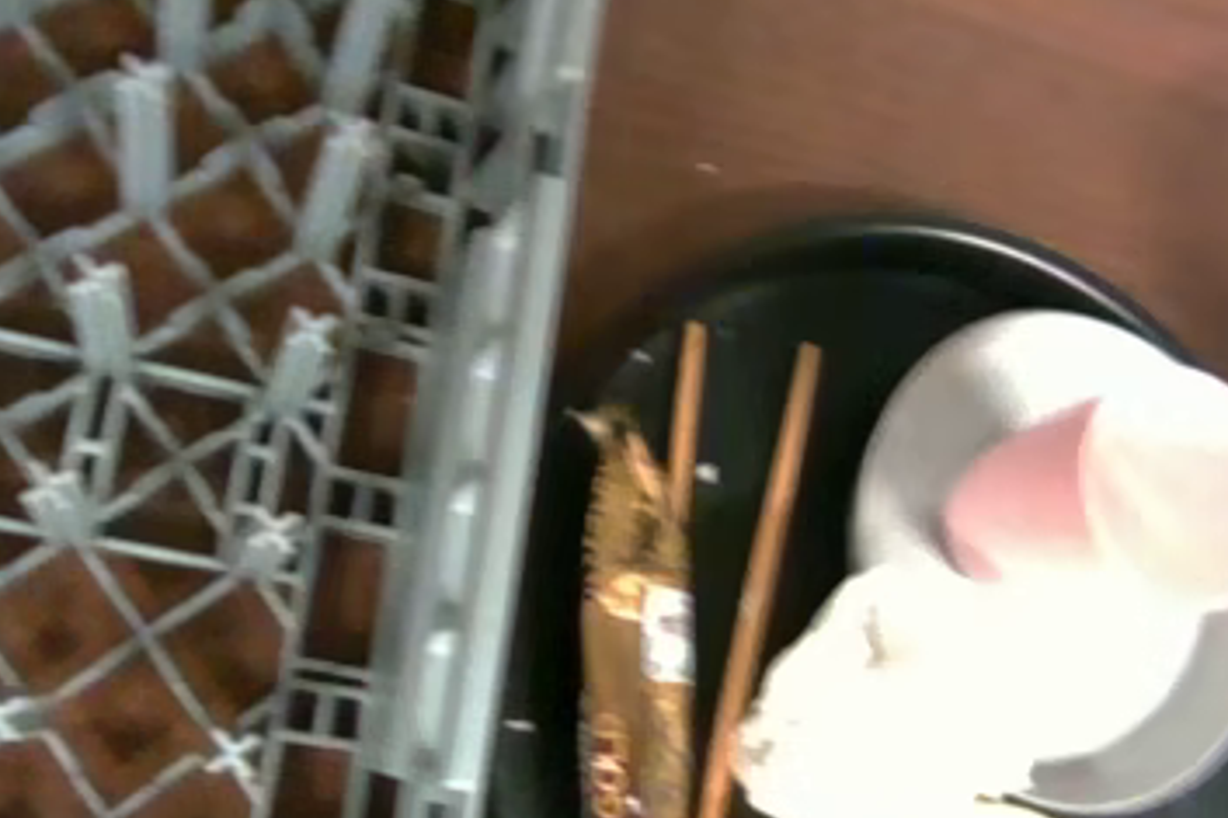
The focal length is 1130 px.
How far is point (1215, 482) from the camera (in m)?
0.35
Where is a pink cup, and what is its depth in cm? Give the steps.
Position in the image: (1135, 492)
Edges: (1108, 580), (1135, 387)
Span in the image = √((1135 - 1108)² + (580 - 387)²) = 195 px
True span ≈ 6.2 cm
Distance = focal length · true span / span in the image = 1130 · 6.2 / 195 = 35.9 cm
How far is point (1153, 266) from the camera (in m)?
0.48
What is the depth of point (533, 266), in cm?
29.2
